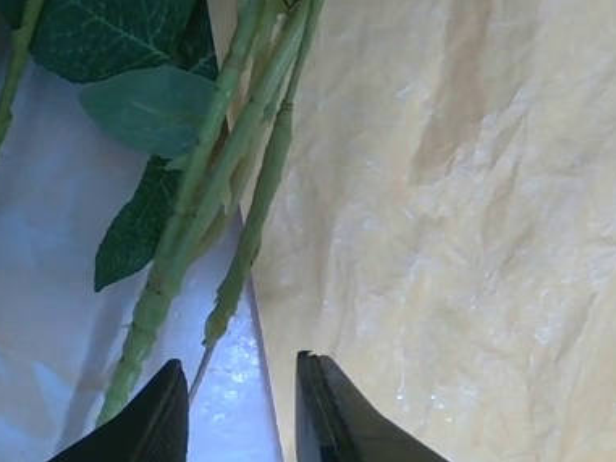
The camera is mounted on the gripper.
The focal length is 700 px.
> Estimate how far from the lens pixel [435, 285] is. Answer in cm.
~18.0 centimeters.
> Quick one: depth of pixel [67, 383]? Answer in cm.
~16.4 centimeters.
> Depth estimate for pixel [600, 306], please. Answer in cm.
~18.6 centimeters.
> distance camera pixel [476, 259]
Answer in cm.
~17.7 centimeters.
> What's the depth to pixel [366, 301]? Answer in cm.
~17.8 centimeters.
